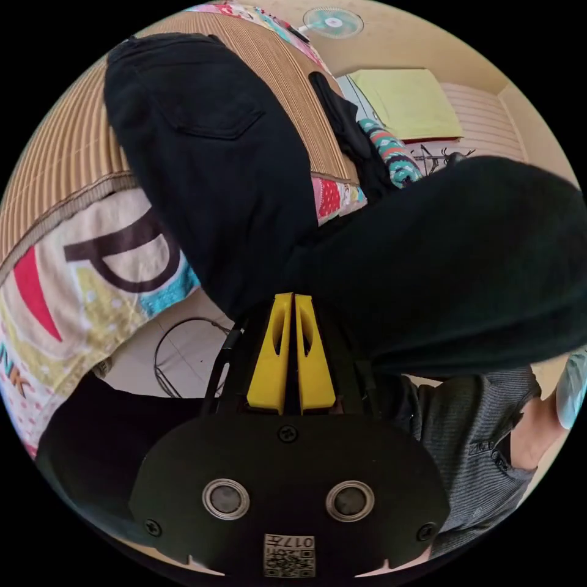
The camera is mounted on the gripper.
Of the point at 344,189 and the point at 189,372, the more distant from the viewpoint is the point at 189,372.
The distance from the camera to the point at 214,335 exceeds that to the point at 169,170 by 68 centimeters.
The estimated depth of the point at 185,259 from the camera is 13 centimeters.
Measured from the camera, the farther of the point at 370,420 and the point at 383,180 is the point at 383,180.
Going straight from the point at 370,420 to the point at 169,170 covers 19 centimeters.
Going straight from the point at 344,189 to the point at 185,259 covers 46 centimeters.
